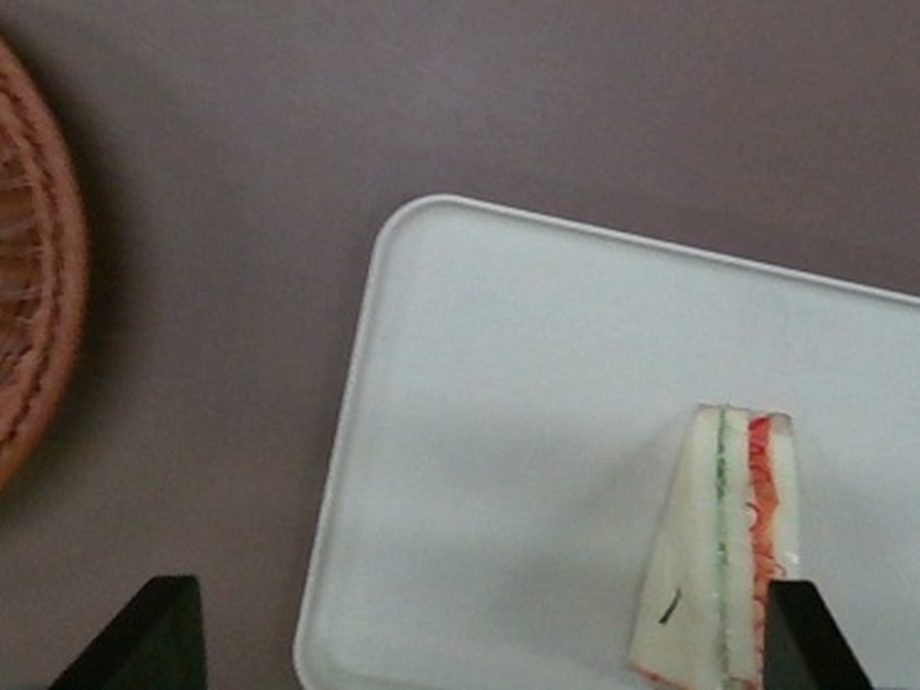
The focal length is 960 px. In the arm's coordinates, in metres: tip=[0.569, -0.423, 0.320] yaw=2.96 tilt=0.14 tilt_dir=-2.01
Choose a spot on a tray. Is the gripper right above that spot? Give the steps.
Tray: pixel (508, 421)
Where the gripper would land: (513, 370)
Offset right in the image ≈ -0.004 m
Offset up in the image ≈ -0.025 m
Image right, in the arm's axes = (cos(yaw), sin(yaw)) = (cos(2.96), sin(2.96)) = (-0.984, 0.181)
Image up, in the arm's axes = (-sin(yaw), cos(yaw)) = (-0.181, -0.984)
Move = offset right × image right + offset up × image up = -0.004 × (-0.984, 0.181) + (-0.025) × (-0.181, -0.984) = (0.008, 0.024) m
New position = tip + move = (0.569, -0.423) + (0.008, 0.024) = (0.577, -0.399) m
Length of the move = √(0.008² + 0.024²) = 0.025 m
Lined up (within 0.02 m)? 0.025 ≥ 0.02, so no
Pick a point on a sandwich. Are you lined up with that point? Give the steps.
Sandwich: pixel (718, 550)
Where the gripper would land: (513, 370)
Offset right in the image ≈ 0.094 m
Offset up in the image ≈ -0.082 m
Image right, in the arm's axes = (cos(yaw), sin(yaw)) = (cos(2.96), sin(2.96)) = (-0.984, 0.181)
Image up, in the arm's axes = (-sin(yaw), cos(yaw)) = (-0.181, -0.984)
Move = offset right × image right + offset up × image up = 0.094 × (-0.984, 0.181) + (-0.082) × (-0.181, -0.984) = (-0.078, 0.098) m
New position = tip + move = (0.569, -0.423) + (-0.078, 0.098) = (0.491, -0.325) m
Length of the move = √((-0.078)² + 0.098²) = 0.125 m
Lined up (within 0.02 m)? 0.125 ≥ 0.02, so no
